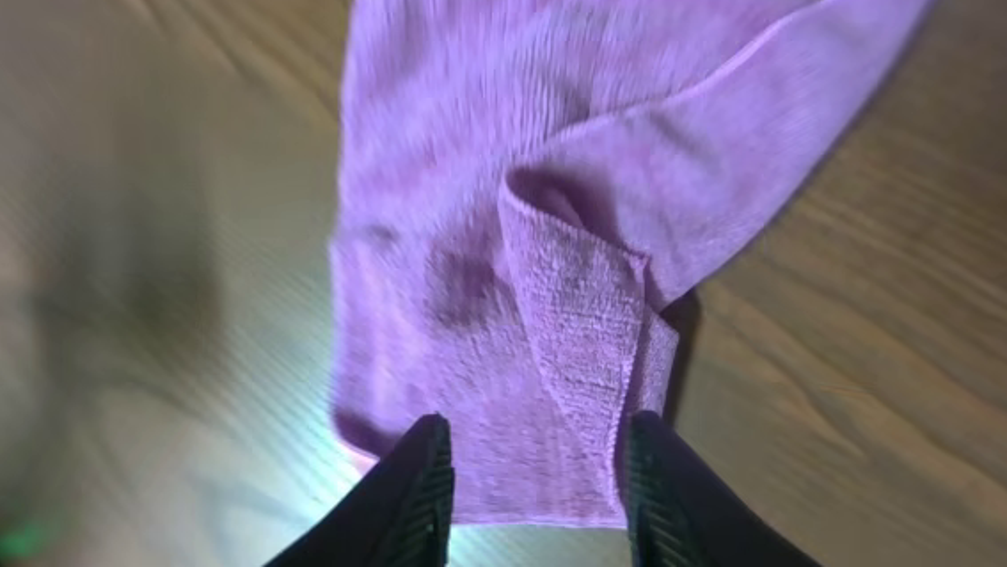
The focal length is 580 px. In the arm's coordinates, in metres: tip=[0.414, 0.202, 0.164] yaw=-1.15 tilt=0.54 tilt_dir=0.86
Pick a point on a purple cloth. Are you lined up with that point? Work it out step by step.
Purple cloth: at (597, 114)
Where the gripper would land: (624, 344)
Offset right in the image ≈ -0.013 m
Offset up in the image ≈ 0.106 m
Image right, in the arm's axes = (cos(yaw), sin(yaw)) = (cos(-1.15), sin(-1.15)) = (0.408, -0.913)
Image up, in the arm's axes = (-sin(yaw), cos(yaw)) = (0.913, 0.408)
Move = offset right · image right + offset up · image up = -0.013 · (0.408, -0.913) + 0.106 · (0.913, 0.408) = (0.091, 0.055) m
New position = tip + move = (0.414, 0.202) + (0.091, 0.055) = (0.505, 0.257) m
Distance to move = √(0.091² + 0.055²) = 0.106 m
Lined up (within 0.02 m)? 0.106 ≥ 0.02, so no
